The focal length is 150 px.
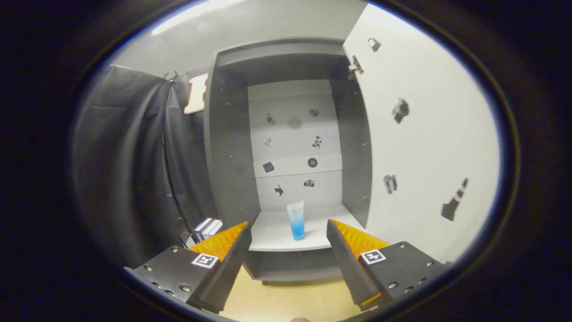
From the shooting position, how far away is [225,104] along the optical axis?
34.1 cm

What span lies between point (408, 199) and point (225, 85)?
0.519 metres

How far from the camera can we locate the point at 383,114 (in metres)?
0.216

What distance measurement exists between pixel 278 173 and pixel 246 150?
16.3 cm

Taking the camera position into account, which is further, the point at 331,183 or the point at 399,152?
the point at 331,183

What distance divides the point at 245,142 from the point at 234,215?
28.4 cm

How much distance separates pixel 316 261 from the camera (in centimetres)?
44.2

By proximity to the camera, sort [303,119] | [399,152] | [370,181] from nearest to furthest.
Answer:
[399,152] < [370,181] < [303,119]

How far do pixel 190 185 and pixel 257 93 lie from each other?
2.254 ft

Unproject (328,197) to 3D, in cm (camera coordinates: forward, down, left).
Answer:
(58.2, 14.6, -15.9)

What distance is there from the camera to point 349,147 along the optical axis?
45.5 cm

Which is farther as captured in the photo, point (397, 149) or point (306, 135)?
point (306, 135)

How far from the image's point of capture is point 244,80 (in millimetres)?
443

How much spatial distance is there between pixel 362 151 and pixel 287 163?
300mm

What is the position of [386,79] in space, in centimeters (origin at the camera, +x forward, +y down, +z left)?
(16.1, -16.9, -16.3)

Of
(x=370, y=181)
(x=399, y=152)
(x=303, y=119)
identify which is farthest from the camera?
(x=303, y=119)

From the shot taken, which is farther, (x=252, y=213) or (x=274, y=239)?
(x=252, y=213)

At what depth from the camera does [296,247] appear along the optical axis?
32.7cm

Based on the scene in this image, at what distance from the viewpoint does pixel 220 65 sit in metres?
0.272

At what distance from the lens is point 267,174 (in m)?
0.575

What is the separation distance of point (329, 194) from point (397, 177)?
1.285 ft

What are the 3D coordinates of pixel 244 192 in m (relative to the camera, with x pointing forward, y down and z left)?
(0.436, 0.090, 0.141)

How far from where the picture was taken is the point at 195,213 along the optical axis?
0.739 m
